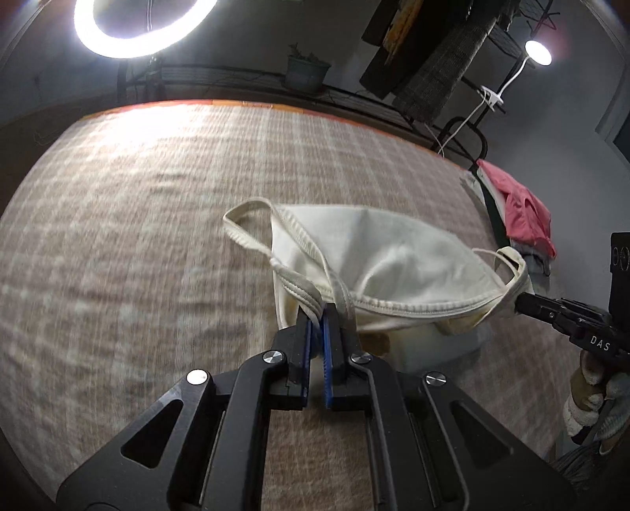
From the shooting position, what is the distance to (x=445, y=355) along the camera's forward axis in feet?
0.626

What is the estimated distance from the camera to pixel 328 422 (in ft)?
0.444

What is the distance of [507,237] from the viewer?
339mm

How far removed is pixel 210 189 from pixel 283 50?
1274mm

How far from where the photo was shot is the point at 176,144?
0.810ft

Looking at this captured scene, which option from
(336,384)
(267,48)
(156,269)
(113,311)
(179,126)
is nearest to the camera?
(336,384)

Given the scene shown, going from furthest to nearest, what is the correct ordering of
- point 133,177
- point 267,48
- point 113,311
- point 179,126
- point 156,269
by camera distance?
point 267,48, point 179,126, point 133,177, point 156,269, point 113,311

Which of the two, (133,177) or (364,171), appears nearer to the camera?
(133,177)

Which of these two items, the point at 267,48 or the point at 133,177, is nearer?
the point at 133,177

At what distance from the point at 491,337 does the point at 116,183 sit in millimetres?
465

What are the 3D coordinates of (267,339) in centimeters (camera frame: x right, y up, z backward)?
(-3.3, -6.2, -15.8)

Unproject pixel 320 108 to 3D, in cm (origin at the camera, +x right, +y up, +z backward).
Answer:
(2.0, 50.4, -75.8)

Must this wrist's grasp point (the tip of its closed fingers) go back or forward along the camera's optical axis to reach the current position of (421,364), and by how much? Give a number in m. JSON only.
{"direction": "forward", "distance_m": 0.050}

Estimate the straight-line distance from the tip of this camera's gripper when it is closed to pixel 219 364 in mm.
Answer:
74

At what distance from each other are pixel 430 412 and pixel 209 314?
14.7 centimetres

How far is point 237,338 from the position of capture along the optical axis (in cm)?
15.1

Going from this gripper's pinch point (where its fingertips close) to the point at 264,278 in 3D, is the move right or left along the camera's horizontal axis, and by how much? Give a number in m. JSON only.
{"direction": "left", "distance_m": 0.039}

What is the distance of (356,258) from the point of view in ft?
0.491

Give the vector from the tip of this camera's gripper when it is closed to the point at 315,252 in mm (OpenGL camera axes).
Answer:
(0, 33, -9)

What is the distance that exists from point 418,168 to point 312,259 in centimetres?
36.8

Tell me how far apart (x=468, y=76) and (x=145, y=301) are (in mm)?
1867

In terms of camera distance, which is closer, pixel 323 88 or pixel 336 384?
pixel 336 384

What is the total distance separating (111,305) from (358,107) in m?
0.972

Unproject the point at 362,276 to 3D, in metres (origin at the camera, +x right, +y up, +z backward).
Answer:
(0.029, -0.016, -0.146)

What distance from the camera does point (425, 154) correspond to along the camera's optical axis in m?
0.474

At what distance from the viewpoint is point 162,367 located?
0.397ft

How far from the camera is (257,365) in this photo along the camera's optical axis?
7.5cm
